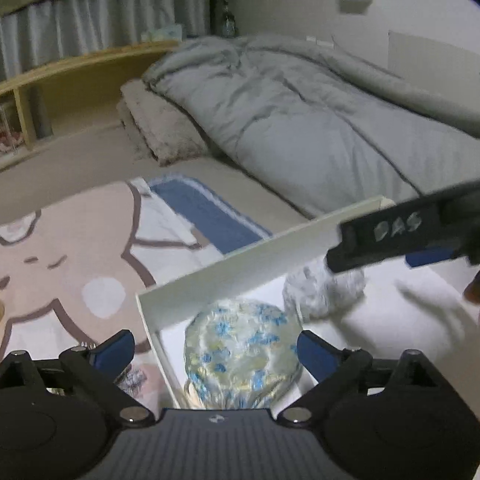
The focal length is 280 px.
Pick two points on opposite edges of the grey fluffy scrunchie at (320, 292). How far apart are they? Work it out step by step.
Physical size ≈ 4.9 cm
Edge pixels: (315, 259), (331, 315)
Size in pixels = √((331 − 315)² + (315 − 259)²) = 58 px
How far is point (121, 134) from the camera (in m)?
0.787
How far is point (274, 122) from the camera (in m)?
0.445
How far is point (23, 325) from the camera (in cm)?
24.0
